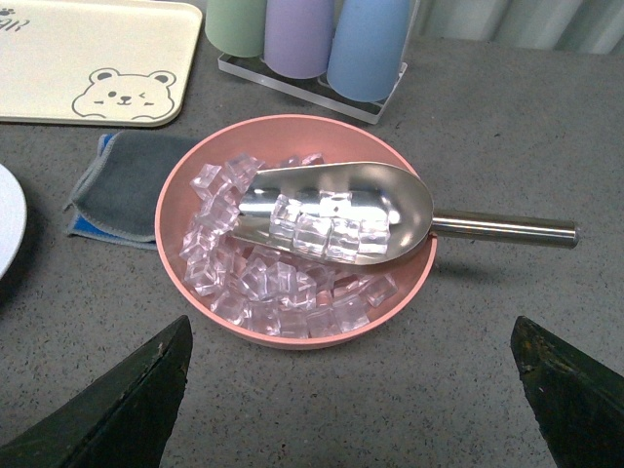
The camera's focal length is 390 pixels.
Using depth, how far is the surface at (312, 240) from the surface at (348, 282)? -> Measured point to point, the surface at (312, 240) and the surface at (348, 282) are 4.9 centimetres apart.
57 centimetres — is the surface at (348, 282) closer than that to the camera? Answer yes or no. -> Yes
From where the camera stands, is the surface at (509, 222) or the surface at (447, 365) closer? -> In the depth comparison of the surface at (509, 222) and the surface at (447, 365), the closer one is the surface at (509, 222).
